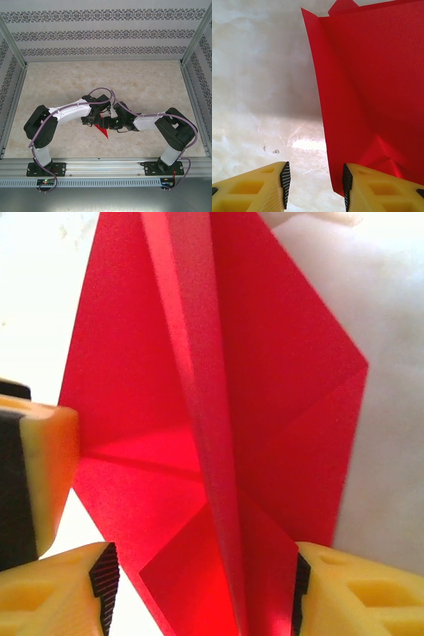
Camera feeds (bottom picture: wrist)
Report the distance the paper @ (269, 407) lies ahead of the fingertips along the gripper's heading. (in centimeters) Just the number.
1.8
left/right + up/down from the tool axis to the paper @ (269, 407)
(in centimeters) Just the number. Positive means right and down.
1.9, -3.7
